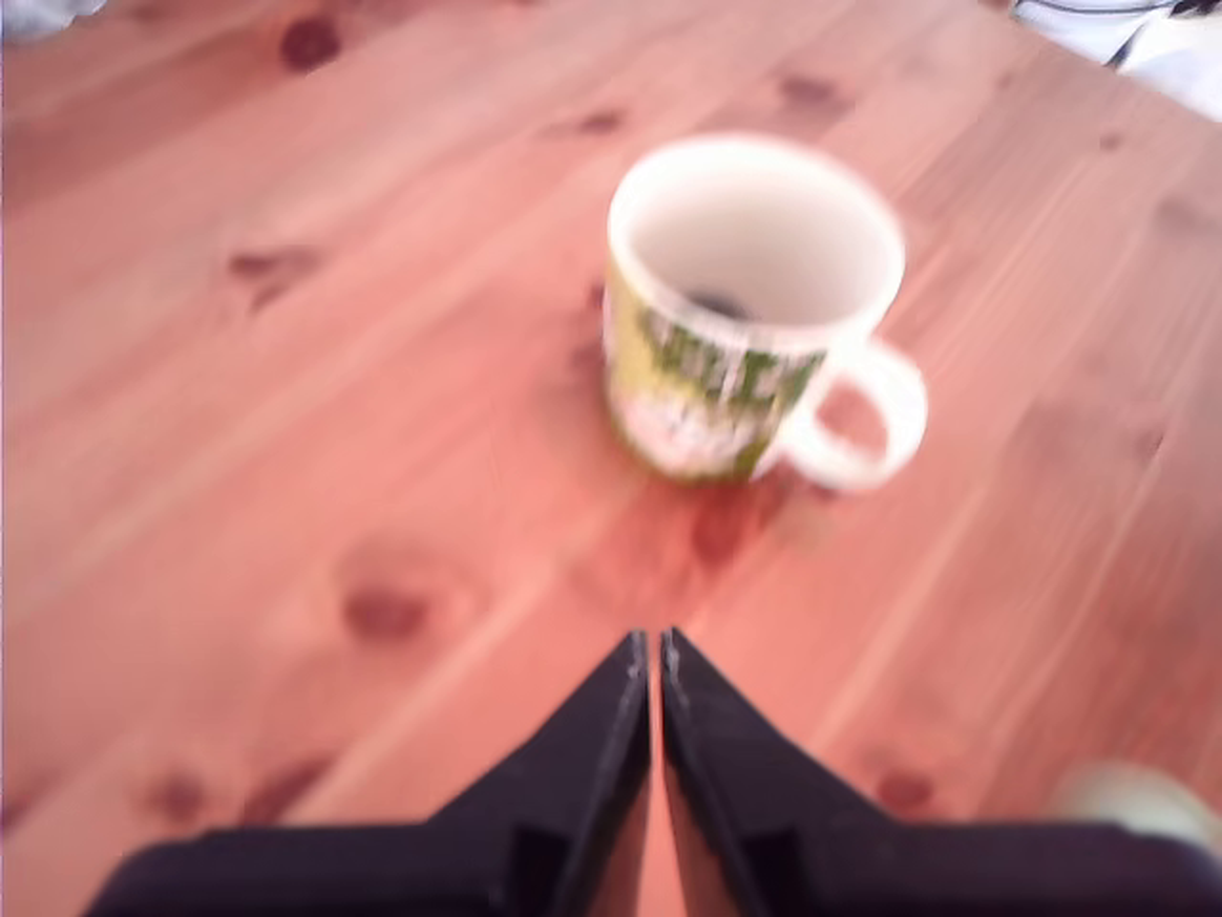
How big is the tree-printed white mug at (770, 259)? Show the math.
Physical size ≈ 10.2 cm
Edge pixels: (758, 473), (778, 141)
Size in the image = √((778 - 758)² + (473 - 141)²) = 333 px
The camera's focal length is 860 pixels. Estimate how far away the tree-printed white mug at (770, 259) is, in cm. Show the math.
Distance = focal length · physical size / size in the image = 860 · 10.2 / 333 = 26.3 cm
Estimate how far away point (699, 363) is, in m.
0.230
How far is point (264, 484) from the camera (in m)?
0.265
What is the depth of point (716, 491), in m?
0.285
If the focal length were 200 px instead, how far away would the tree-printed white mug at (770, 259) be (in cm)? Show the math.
Distance = focal length · physical size / size in the image = 200 · 10.2 / 333 = 6.1 cm
